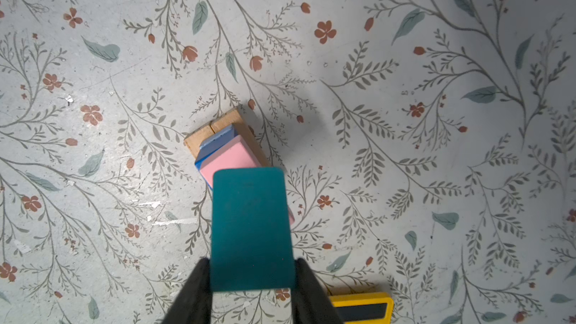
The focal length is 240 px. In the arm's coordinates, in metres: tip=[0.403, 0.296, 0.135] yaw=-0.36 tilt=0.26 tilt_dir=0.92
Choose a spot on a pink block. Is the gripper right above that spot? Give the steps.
Pink block: at (235, 156)
Spot straight below the gripper: (250, 271)
Gap right in the picture ~ -0.006 m
Gap up in the picture ~ 0.029 m
Picture right, in the arm's axes = (cos(yaw), sin(yaw)) = (cos(-0.36), sin(-0.36)) = (0.936, -0.352)
Picture up, in the arm's axes = (-sin(yaw), cos(yaw)) = (0.352, 0.936)
Move = gap right * picture right + gap up * picture up = -0.006 * (0.936, -0.352) + 0.029 * (0.352, 0.936) = (0.005, 0.029) m
New position = tip + move = (0.403, 0.296) + (0.005, 0.029) = (0.408, 0.325) m
Distance to move = sqrt(0.005**2 + 0.029**2) = 0.029 m
Lined up (within 0.02 m)? 0.029 >= 0.02, so no
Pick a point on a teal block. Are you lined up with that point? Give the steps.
Teal block: at (252, 254)
Spot straight below the gripper: (250, 271)
Gap right in the picture ~ 0.000 m
Gap up in the picture ~ 0.009 m
Picture right, in the arm's axes = (cos(yaw), sin(yaw)) = (cos(-0.36), sin(-0.36)) = (0.936, -0.352)
Picture up, in the arm's axes = (-sin(yaw), cos(yaw)) = (0.352, 0.936)
Move = gap right * picture right + gap up * picture up = 0.000 * (0.936, -0.352) + 0.009 * (0.352, 0.936) = (0.003, 0.008) m
New position = tip + move = (0.403, 0.296) + (0.003, 0.008) = (0.406, 0.304) m
Distance to move = sqrt(0.003**2 + 0.008**2) = 0.009 m
Lined up (within 0.02 m)? 0.009 < 0.02, so yes
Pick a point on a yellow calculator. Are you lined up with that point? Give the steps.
Yellow calculator: at (363, 311)
Spot straight below the gripper: (250, 271)
Gap right in the picture ~ 0.124 m
Gap up in the picture ~ -0.147 m
Picture right, in the arm's axes = (cos(yaw), sin(yaw)) = (cos(-0.36), sin(-0.36)) = (0.936, -0.352)
Picture up, in the arm's axes = (-sin(yaw), cos(yaw)) = (0.352, 0.936)
Move = gap right * picture right + gap up * picture up = 0.124 * (0.936, -0.352) + (-0.147) * (0.352, 0.936) = (0.064, -0.181) m
New position = tip + move = (0.403, 0.296) + (0.064, -0.181) = (0.467, 0.115) m
Distance to move = sqrt(0.064**2 + (-0.181)**2) = 0.192 m
Lined up (within 0.02 m)? 0.192 >= 0.02, so no
